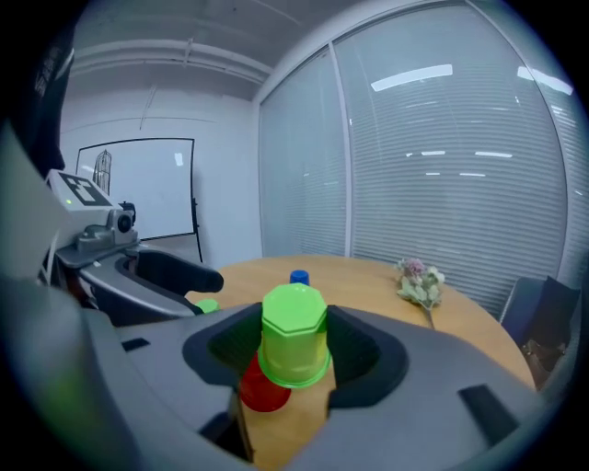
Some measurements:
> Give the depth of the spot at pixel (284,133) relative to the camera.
108.8 centimeters
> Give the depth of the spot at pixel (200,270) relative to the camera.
12.6 centimeters
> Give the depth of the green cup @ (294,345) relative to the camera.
7.8 centimeters
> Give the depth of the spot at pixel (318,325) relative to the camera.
8.3 centimeters
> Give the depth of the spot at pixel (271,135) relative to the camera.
123.6 centimeters
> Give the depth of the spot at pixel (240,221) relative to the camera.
155.5 centimeters
